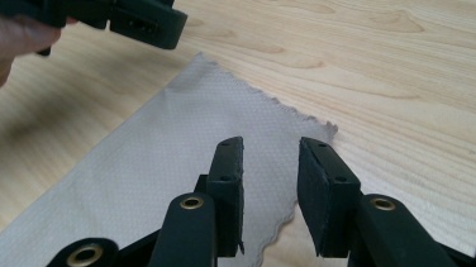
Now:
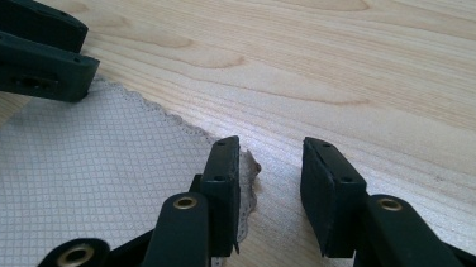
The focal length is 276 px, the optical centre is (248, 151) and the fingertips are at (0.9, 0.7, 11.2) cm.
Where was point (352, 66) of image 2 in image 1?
[407, 72]
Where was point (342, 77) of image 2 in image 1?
[399, 79]
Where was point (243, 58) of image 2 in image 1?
[322, 63]
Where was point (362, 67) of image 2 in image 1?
[415, 73]
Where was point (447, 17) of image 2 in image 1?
out of view
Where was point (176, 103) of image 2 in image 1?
[272, 90]
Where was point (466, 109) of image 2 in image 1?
out of view
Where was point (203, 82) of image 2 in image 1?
[291, 77]
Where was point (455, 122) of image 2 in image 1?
out of view
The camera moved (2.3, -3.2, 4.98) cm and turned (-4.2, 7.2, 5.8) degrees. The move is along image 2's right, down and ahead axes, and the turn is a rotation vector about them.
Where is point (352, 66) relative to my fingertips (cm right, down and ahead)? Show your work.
Match in image 1: (407, 72)
Lens distortion: small
With the camera's turn undone = (407, 72) rotated by (4.2, -7.2, -5.8) degrees = (358, 42)
Disparity in y = 42 - 66 = -24 px
Pixels from centre = 42 - 151 = -109 px
Depth = (focal length × move down - pixels from centre × move ahead) / disparity = (276 × (-3.2) - (-109) × 4.98) / (-24) = (-883.2 - (-542.82)) / (-24) = -340.38 / (-24) = 14.2 cm
Right of the camera = (x - centre x) × depth / focal length = (352 - 248) × 14.2 / 276 = 5.4 cm
Down from the camera = (y - centre y) × depth / focal length = (66 - 151) × 14.2 / 276 = -4.4 cm
Offset = (right, down, depth) - fingertips = (5.4, -4.4, 14.2) - (0.9, 0.7, 11.2) = (4.5, -5.1, 3.0) cm
Would the fingertips close on that exact spot? no
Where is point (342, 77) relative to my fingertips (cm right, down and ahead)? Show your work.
Match in image 1: (399, 79)
Lens distortion: small
With the camera's turn undone = (399, 79) rotated by (4.2, -7.2, -5.8) degrees = (351, 49)
Disparity in y = 49 - 77 = -28 px
Pixels from centre = 49 - 151 = -102 px
Depth = (focal length × move down - pixels from centre × move ahead) / disparity = (276 × (-3.2) - (-102) × 4.98) / (-28) = (-883.2 - (-507.96)) / (-28) = -375.24 / (-28) = 13.4 cm
Right of the camera = (x - centre x) × depth / focal length = (342 - 248) × 13.4 / 276 = 4.6 cm
Down from the camera = (y - centre y) × depth / focal length = (77 - 151) × 13.4 / 276 = -3.6 cm
Offset = (right, down, depth) - fingertips = (4.6, -3.6, 13.4) - (0.9, 0.7, 11.2) = (3.7, -4.3, 2.2) cm
Would the fingertips close on that exact spot? no
